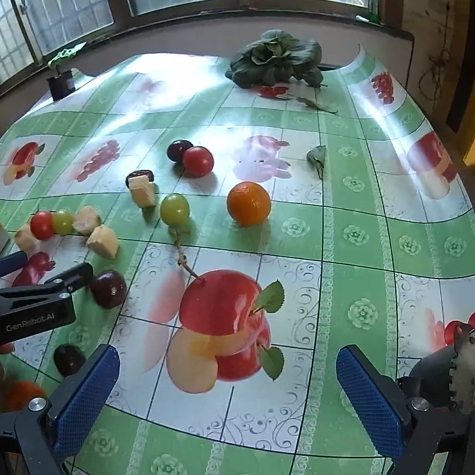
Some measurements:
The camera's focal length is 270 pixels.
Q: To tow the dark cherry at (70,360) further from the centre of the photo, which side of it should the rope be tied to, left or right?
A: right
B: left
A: B
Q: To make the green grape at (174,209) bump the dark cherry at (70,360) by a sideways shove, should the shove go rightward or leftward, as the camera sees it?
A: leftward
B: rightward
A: A
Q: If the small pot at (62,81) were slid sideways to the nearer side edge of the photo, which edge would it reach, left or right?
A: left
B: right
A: A
